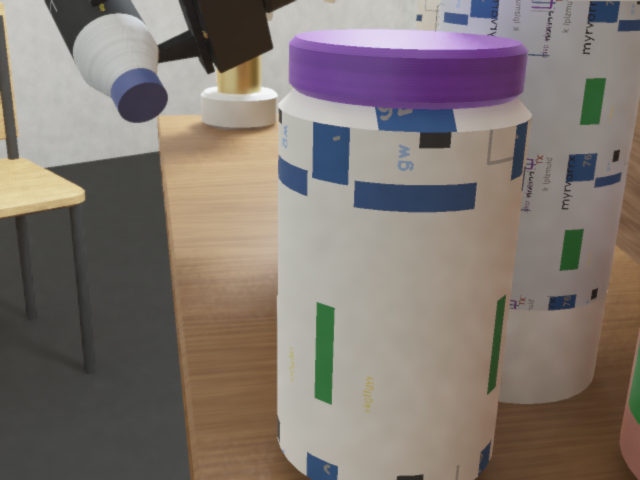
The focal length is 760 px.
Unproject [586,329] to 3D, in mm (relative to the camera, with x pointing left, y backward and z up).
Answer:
(-103, -292, -35)

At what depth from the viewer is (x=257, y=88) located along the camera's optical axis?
0.786 m

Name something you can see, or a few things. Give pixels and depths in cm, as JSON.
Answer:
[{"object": "bottle", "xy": [113, 54], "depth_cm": 43.3}]

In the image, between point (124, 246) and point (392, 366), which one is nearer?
point (392, 366)

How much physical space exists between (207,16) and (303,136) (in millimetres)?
289

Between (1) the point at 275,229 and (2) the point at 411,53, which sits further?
(1) the point at 275,229

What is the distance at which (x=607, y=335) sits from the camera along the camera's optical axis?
0.352m

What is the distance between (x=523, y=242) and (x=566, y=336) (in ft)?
0.143

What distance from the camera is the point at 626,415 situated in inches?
9.99

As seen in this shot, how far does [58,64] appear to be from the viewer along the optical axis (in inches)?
141.90

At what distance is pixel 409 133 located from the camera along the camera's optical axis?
192 millimetres

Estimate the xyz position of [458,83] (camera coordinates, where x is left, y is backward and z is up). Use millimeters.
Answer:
(-35, -192, 40)

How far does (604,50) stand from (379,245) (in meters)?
0.112

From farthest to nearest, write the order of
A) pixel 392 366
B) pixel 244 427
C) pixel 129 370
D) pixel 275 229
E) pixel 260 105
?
pixel 129 370
pixel 260 105
pixel 275 229
pixel 244 427
pixel 392 366

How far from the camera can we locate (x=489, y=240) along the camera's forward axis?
0.209m

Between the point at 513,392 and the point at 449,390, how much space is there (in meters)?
0.083

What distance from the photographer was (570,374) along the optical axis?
0.295 m

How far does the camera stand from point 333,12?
460.6 centimetres
